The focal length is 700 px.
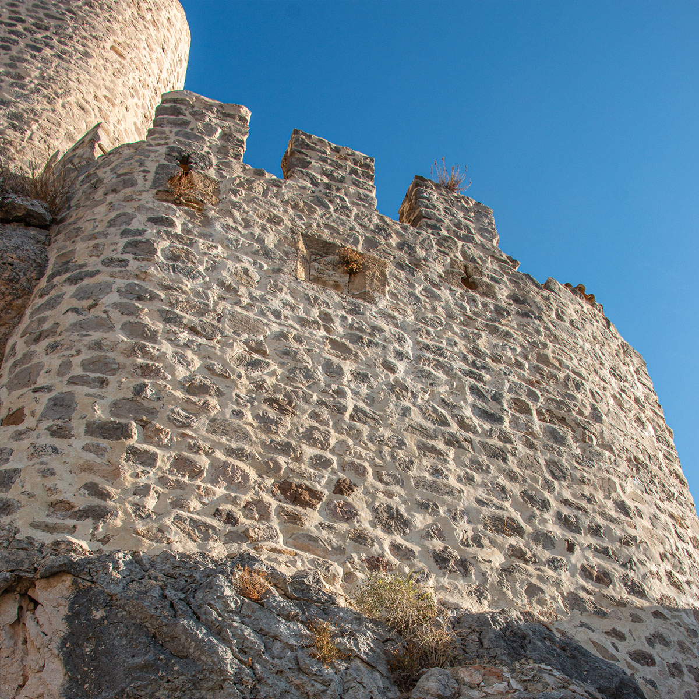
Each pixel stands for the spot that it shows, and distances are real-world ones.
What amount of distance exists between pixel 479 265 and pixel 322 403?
2.36 m

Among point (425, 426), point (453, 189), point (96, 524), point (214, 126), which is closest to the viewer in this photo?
point (96, 524)

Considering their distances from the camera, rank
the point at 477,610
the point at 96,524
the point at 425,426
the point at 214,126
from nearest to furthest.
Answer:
the point at 96,524
the point at 477,610
the point at 425,426
the point at 214,126

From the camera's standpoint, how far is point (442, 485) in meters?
4.04

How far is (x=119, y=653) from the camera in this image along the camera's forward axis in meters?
2.50

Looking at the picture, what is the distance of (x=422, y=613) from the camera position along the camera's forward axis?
3236 mm

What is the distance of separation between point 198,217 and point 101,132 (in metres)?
2.26

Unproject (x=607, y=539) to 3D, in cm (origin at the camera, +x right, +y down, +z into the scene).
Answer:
(166, 123, 448)

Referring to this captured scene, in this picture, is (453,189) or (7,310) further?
(453,189)

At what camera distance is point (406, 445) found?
4.09 metres

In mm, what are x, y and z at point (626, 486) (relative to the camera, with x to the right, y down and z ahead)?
(1981, 977, 4973)

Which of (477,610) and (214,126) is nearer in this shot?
(477,610)

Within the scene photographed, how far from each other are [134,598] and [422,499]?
5.73ft

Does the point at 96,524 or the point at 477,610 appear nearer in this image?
the point at 96,524

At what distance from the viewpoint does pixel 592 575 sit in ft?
13.8

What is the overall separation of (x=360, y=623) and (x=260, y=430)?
110 centimetres

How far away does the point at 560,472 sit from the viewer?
15.3 ft

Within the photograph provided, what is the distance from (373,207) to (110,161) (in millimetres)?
1974

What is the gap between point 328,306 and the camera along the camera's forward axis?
4.54 metres

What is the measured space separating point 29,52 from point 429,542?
5.86 meters

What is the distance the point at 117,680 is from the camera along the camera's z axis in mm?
2430

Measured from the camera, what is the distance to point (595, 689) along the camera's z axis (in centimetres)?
338

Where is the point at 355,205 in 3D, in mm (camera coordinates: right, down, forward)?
(48, -1119, 5418)
